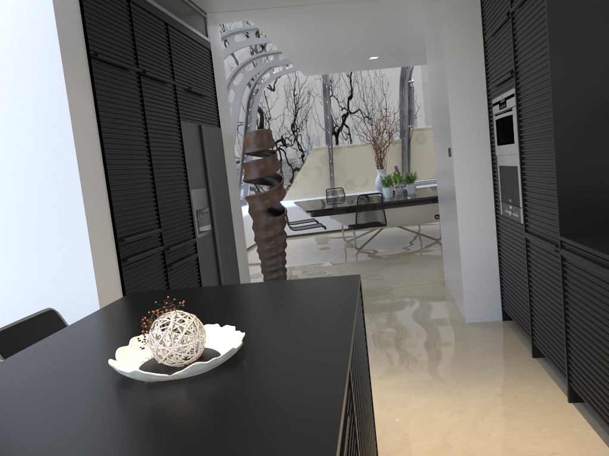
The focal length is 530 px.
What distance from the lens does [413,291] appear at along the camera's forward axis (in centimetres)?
522

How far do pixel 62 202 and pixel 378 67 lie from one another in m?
7.12

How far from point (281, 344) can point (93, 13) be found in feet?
8.31

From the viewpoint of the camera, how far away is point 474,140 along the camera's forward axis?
392 centimetres

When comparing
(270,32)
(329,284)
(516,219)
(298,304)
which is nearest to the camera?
(298,304)

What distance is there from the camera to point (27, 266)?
2.89m

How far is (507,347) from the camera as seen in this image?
3500 millimetres

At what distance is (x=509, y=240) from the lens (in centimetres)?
363

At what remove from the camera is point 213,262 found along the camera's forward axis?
4.62 meters

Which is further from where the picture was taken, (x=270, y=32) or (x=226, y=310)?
(x=270, y=32)

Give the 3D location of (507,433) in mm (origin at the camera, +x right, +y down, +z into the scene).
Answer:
(940, 951, 2441)

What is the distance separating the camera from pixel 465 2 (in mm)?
3812

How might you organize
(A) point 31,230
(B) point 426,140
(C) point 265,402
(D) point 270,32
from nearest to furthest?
1. (C) point 265,402
2. (A) point 31,230
3. (D) point 270,32
4. (B) point 426,140

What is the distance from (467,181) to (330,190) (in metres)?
7.14

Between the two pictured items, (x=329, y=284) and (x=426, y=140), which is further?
(x=426, y=140)

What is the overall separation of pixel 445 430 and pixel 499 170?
6.37 feet

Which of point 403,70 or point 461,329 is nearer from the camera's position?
point 461,329

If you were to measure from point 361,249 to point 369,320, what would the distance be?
148 inches

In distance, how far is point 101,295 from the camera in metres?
2.88

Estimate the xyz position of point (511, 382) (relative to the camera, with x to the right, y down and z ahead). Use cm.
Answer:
(116, 87, 296)

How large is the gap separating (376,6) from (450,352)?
12.1ft

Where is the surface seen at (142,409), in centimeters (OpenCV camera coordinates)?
(-33, 37, 108)

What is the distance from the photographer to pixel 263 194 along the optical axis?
19.7 feet
